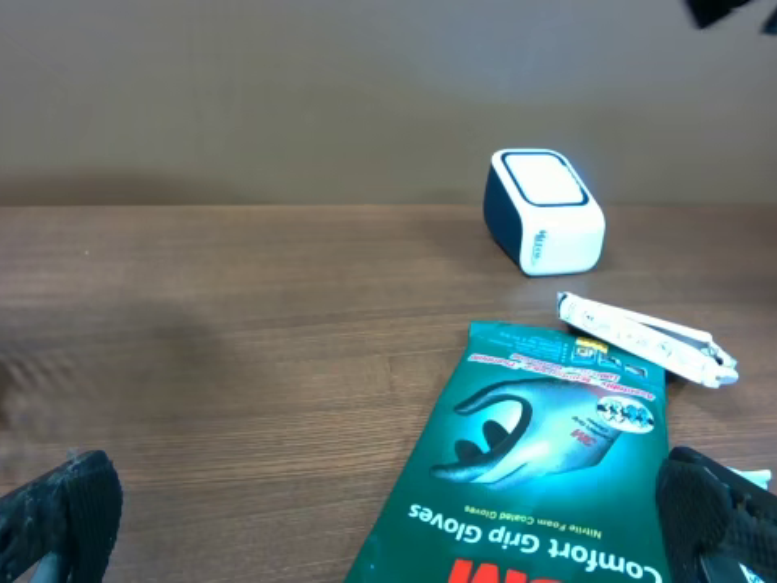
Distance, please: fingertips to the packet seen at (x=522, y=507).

The gap is 0.186 metres.

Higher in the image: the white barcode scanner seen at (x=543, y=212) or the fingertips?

The white barcode scanner seen at (x=543, y=212) is higher in the image.

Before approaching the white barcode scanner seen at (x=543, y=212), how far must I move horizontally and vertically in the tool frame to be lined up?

It's 0.136 metres right and 0.073 metres down in the gripper's frame.

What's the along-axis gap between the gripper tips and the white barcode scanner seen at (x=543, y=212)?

It's 0.392 metres.

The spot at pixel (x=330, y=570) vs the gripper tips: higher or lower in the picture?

In the picture, the spot at pixel (x=330, y=570) appears lower than the gripper tips.

